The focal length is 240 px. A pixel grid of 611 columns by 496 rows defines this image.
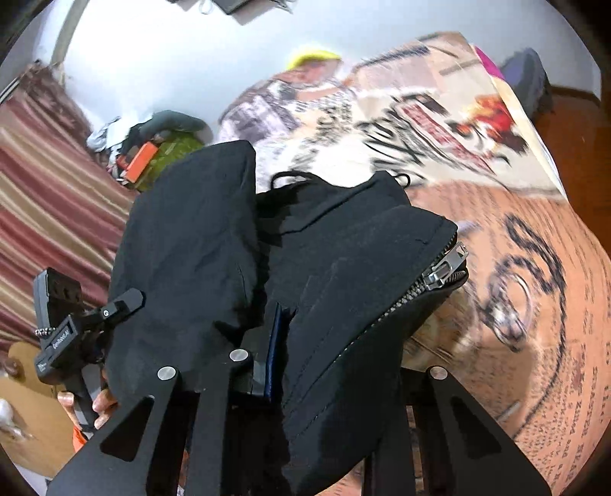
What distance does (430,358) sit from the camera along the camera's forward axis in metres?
0.134

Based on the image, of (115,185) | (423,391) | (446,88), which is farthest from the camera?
(115,185)

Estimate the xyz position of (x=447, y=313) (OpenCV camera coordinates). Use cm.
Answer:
(10.9, 4.4, 14.3)

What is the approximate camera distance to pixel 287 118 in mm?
475

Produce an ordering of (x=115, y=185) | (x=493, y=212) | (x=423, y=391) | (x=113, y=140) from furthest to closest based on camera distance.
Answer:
(x=115, y=185) > (x=113, y=140) > (x=493, y=212) > (x=423, y=391)

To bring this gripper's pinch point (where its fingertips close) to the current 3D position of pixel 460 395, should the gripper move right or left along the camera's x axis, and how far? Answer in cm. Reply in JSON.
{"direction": "right", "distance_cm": 5.0}

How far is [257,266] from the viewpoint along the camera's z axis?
15.3 centimetres

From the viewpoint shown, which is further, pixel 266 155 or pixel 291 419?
pixel 266 155

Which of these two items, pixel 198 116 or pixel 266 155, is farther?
pixel 198 116

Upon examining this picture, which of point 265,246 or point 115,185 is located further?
point 115,185

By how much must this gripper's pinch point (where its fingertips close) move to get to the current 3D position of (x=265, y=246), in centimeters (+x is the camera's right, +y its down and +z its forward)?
(-2.4, -4.1, 3.5)

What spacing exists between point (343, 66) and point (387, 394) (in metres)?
0.651

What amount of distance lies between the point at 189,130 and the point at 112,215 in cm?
83.2

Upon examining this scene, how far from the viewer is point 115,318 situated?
0.142 m

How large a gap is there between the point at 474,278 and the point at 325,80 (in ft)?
1.838

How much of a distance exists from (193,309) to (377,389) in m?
0.122

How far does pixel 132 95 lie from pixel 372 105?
5.655 ft

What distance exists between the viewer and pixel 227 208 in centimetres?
16.4

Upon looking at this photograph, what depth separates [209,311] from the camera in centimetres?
13.7

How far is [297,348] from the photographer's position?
0.272 feet

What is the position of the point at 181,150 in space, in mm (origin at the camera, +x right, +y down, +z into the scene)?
(-793, -702, 1351)

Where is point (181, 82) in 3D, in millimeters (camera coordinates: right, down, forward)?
(-735, -1080, 1055)

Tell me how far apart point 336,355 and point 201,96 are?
1645 millimetres

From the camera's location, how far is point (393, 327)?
74 mm

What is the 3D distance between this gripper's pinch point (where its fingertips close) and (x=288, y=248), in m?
0.050

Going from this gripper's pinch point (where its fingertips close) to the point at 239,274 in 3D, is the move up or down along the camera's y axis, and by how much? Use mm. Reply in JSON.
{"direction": "up", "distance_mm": 23}

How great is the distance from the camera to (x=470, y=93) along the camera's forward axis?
0.290 meters
